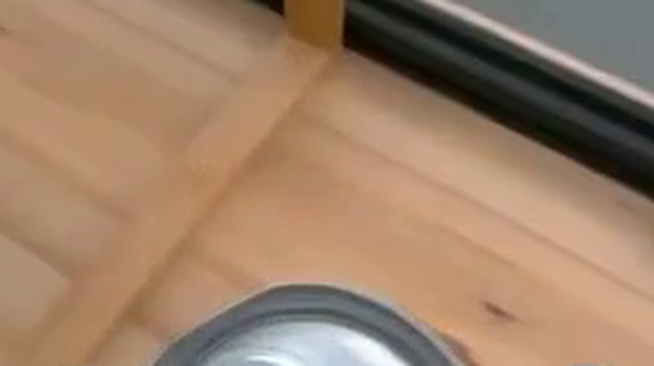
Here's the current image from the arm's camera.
**Question:** Depth reading at the spot at 553,80 in millimetres? Tell me briefly.
**Answer:** Close to 292 mm.

**Question:** If I'm looking through this camera, how far away is the spot at 59,49 in millimetres? Tell me briefly.
**Answer:** Approximately 317 mm.

**Question:** The spot at 108,64: less than 600 mm from camera? True or false?
**Answer:** true

**Question:** For the spot at 489,296 and the spot at 525,8, whose distance to the camera is larger? Answer in a sentence.
**Answer:** It's the spot at 525,8.

**Question:** Quick one: depth of the spot at 652,57 in millimetres? Tell me briefly.
**Answer:** 1346 mm from the camera.

